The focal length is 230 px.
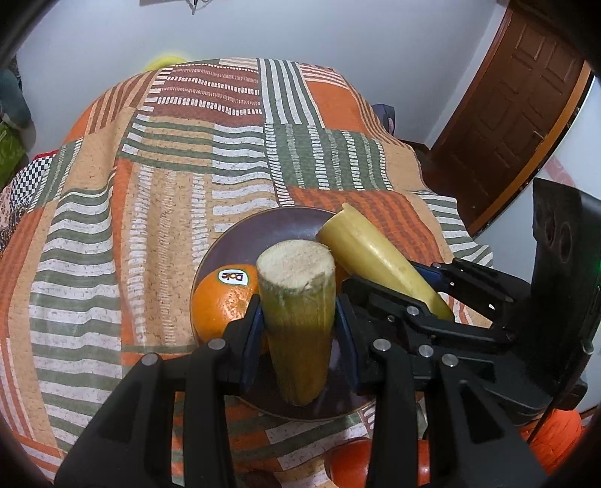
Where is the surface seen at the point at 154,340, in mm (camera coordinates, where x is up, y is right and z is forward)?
(-71, -105, 131)

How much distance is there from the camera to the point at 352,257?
13.5cm

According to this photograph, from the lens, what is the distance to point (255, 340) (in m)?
0.09

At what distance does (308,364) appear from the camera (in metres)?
0.10

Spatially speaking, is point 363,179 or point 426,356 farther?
point 363,179

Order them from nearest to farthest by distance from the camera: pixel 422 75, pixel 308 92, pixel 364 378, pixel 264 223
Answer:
pixel 364 378
pixel 264 223
pixel 308 92
pixel 422 75

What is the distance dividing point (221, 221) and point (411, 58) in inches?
64.50

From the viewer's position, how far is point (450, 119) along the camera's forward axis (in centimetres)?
149.2

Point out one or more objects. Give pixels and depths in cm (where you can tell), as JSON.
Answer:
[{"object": "patchwork cover", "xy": [187, 169], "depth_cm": 23.4}, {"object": "wooden door", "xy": [506, 112]}, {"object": "dark purple plate", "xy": [262, 229], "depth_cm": 20.6}, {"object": "sticker", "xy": [233, 277], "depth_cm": 13.6}]

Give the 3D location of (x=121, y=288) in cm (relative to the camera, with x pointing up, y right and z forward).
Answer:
(-3.7, -14.5, 14.2)

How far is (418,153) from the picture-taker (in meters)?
1.83

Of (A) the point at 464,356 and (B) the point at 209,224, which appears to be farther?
(B) the point at 209,224

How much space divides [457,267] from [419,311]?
7.8 cm

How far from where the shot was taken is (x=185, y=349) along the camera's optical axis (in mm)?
144

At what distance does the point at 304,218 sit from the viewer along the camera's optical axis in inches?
8.73

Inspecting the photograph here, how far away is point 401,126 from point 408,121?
0.08 m

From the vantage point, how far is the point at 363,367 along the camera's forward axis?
6.8cm

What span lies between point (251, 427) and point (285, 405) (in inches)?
1.20
